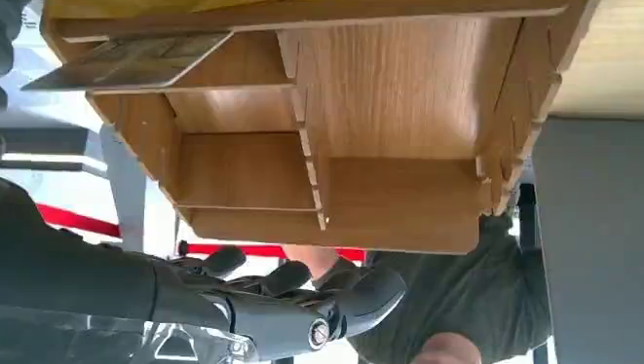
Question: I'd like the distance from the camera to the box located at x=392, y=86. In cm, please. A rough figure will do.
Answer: 23

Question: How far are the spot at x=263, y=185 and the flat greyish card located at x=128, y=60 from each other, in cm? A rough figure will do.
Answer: 14

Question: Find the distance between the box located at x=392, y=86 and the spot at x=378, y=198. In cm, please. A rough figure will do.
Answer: 8

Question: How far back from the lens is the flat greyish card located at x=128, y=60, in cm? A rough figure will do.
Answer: 14

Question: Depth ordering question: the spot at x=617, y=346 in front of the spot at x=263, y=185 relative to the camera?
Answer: No.

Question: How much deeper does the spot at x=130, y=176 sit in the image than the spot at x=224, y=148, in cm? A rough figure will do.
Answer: 103

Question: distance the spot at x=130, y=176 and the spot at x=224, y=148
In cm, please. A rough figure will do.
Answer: 117

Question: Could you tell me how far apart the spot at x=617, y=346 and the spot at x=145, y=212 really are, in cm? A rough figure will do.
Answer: 121

